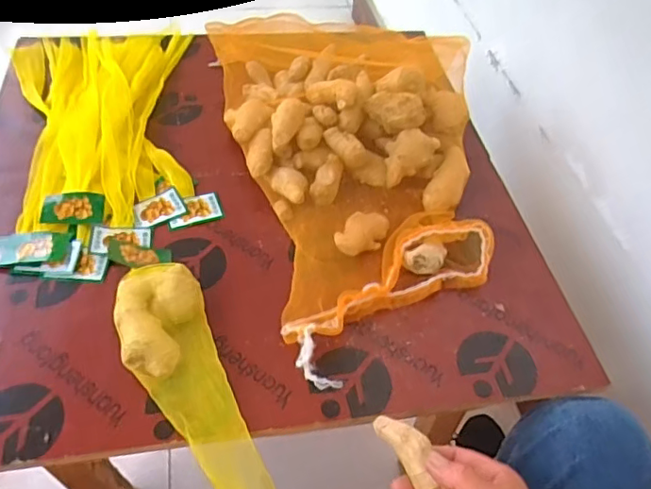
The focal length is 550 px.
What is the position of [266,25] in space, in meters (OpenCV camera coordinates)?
(-0.080, -0.298, 0.753)

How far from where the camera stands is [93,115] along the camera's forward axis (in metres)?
0.647

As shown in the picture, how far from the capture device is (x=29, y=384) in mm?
459

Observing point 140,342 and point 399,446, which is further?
point 140,342

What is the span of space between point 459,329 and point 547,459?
12.9cm

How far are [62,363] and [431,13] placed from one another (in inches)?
42.62

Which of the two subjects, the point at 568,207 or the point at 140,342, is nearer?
the point at 140,342

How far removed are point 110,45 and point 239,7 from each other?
1.455 metres

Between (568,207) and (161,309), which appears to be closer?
(161,309)

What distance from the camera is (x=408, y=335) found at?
0.510 metres

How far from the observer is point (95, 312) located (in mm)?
504

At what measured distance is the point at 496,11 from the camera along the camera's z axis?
3.176 feet

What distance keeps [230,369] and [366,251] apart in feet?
0.585

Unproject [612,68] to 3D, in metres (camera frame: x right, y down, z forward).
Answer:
(0.354, -0.217, 0.681)

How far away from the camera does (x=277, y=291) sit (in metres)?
0.537

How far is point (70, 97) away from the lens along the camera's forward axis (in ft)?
2.246

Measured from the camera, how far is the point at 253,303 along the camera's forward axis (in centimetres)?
52.4

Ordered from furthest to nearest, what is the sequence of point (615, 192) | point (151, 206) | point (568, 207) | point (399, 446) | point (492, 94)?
point (492, 94) > point (568, 207) > point (615, 192) > point (151, 206) > point (399, 446)

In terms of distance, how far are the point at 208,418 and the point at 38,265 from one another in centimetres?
23.9

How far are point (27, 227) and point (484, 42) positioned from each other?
2.697 ft

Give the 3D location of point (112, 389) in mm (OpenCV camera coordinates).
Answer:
(-176, 120, 457)

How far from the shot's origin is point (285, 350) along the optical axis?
1.606 ft

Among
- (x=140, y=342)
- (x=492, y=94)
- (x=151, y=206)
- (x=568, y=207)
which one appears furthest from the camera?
(x=492, y=94)
